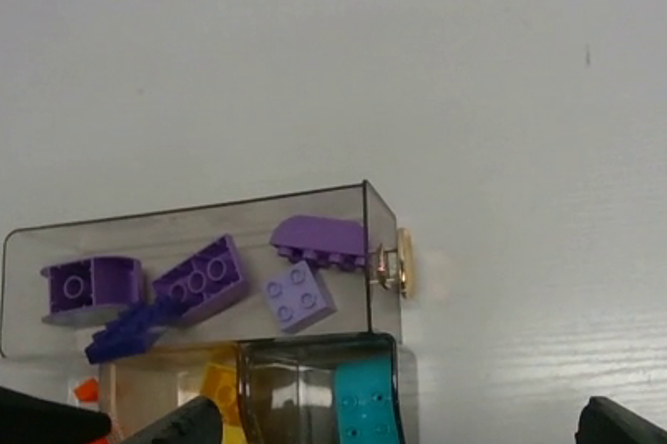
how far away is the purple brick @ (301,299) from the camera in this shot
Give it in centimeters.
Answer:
~37.2cm
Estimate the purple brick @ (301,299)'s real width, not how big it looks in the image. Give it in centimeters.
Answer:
~3.2cm
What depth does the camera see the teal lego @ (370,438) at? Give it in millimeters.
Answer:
~334mm
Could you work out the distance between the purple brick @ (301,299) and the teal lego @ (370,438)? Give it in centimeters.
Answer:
~9.1cm
